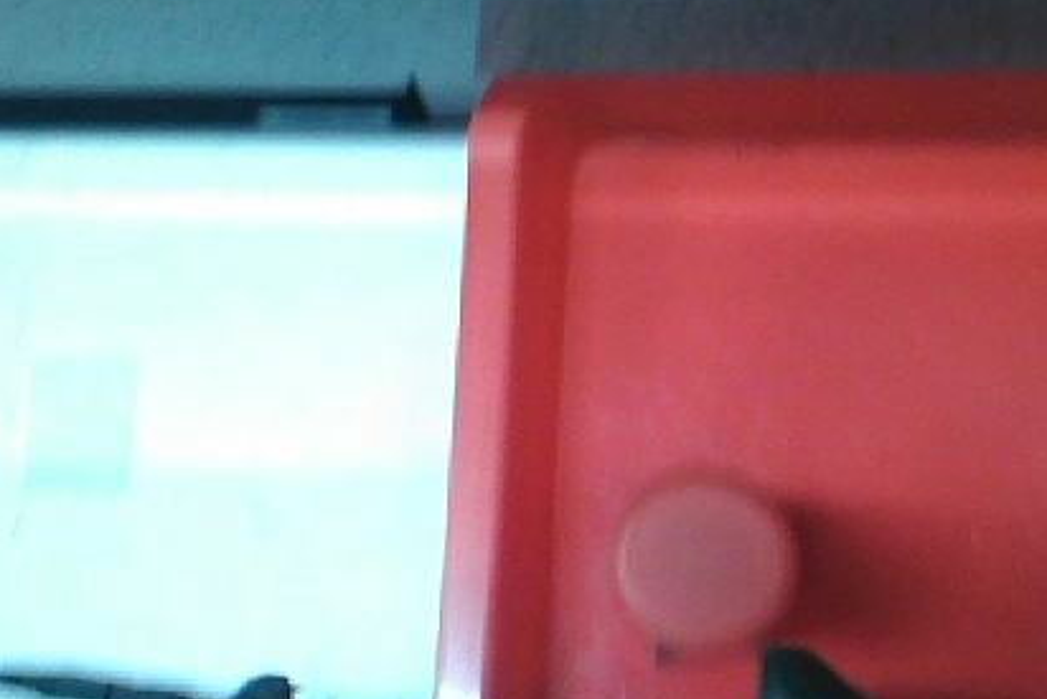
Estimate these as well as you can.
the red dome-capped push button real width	3.4 cm.
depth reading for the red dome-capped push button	24.4 cm.
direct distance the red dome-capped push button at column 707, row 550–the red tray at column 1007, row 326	12.6 cm.
